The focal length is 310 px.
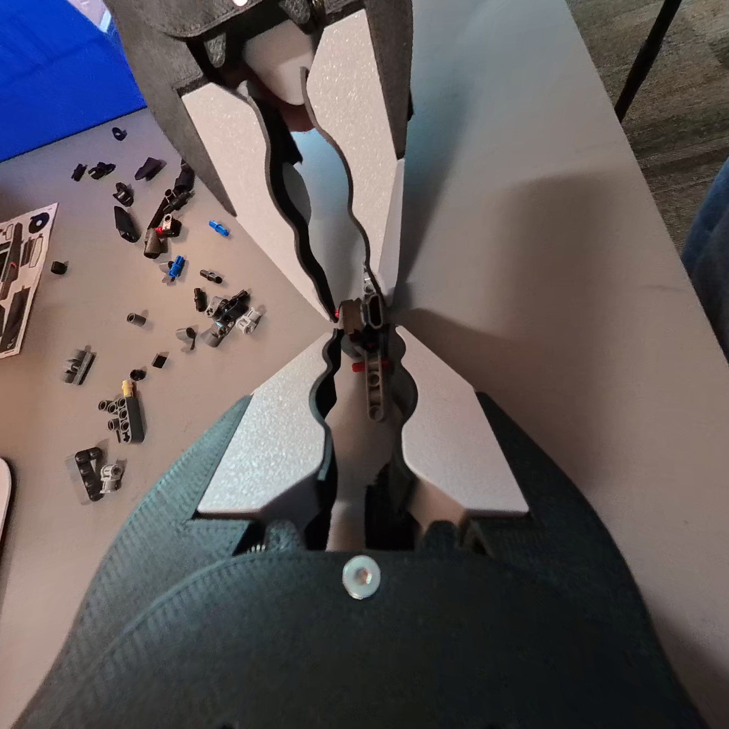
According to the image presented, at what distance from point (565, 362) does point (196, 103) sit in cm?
17.5

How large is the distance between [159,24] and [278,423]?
12.9 cm

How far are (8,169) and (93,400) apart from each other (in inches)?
13.33

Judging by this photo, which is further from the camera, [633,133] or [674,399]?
[633,133]

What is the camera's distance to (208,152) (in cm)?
11.8

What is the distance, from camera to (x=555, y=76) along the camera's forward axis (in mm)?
171

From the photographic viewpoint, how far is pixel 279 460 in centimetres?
7.3

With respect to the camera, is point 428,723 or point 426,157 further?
point 426,157

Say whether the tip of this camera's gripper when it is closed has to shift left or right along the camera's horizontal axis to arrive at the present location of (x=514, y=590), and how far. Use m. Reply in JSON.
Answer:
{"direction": "right", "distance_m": 0.023}

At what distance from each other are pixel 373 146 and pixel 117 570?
137mm

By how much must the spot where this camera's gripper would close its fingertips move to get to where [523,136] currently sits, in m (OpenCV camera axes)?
(0.087, -0.110, 0.016)

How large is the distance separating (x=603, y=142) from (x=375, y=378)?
165 millimetres

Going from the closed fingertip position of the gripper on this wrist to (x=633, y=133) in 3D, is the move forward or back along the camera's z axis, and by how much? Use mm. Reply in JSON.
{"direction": "forward", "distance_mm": 1009}

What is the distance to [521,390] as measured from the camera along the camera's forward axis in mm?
135

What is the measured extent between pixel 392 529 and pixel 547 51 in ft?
0.897

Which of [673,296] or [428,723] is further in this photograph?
[673,296]

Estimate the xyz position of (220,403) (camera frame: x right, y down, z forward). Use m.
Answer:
(-0.084, 0.023, 0.178)

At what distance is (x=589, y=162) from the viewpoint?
15.3cm

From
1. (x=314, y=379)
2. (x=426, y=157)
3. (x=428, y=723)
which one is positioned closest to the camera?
(x=428, y=723)

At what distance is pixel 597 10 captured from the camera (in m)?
1.319

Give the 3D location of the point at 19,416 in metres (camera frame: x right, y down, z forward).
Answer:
(-0.252, 0.038, 0.223)

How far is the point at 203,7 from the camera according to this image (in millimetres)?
92

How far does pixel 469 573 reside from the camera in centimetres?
4.9

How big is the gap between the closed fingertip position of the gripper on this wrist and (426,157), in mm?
118

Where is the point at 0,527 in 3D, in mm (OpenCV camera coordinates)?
(-232, 104, 195)

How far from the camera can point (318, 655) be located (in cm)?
4.1

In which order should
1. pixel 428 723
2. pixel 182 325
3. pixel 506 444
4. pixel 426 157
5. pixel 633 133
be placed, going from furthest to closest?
pixel 633 133, pixel 182 325, pixel 426 157, pixel 506 444, pixel 428 723
